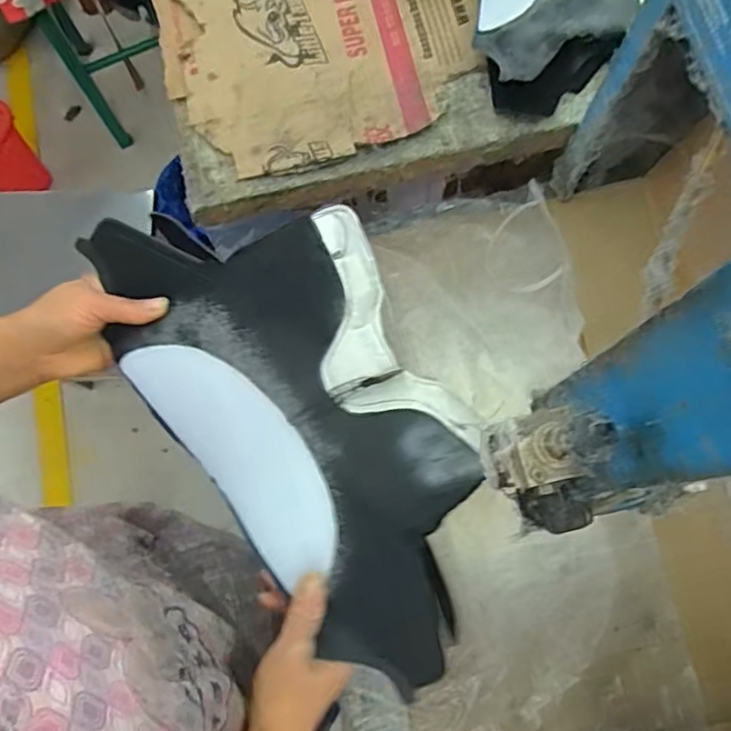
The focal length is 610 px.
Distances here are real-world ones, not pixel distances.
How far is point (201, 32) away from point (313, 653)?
675 mm

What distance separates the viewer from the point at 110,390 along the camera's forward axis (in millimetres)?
1313

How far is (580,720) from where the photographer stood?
609 millimetres

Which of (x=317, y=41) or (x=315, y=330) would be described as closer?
(x=315, y=330)

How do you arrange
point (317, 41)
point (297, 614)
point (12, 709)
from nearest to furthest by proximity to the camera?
1. point (12, 709)
2. point (297, 614)
3. point (317, 41)

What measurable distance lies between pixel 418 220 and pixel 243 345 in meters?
0.37

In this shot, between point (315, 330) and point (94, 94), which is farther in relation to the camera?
point (94, 94)

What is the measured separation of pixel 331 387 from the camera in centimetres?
45.7

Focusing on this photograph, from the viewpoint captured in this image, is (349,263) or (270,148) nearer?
(349,263)

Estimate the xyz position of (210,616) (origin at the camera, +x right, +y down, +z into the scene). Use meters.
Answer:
(-0.105, 0.171, 0.414)

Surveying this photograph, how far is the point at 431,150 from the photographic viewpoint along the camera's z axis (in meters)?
0.66

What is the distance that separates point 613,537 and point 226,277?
0.47m

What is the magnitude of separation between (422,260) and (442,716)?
1.615ft

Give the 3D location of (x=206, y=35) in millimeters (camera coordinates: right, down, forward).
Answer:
(-184, -383, 709)

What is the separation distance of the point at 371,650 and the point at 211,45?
661 mm

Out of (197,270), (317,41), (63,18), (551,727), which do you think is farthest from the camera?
(63,18)

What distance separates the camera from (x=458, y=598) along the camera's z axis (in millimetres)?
640

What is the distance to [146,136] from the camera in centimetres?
149.9

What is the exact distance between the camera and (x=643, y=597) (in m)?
0.62

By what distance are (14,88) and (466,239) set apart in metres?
1.37

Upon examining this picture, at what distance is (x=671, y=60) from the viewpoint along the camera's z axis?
0.56 meters

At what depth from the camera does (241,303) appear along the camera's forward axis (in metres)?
0.45

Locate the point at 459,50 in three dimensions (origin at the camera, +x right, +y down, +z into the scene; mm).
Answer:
(109, -363, 703)
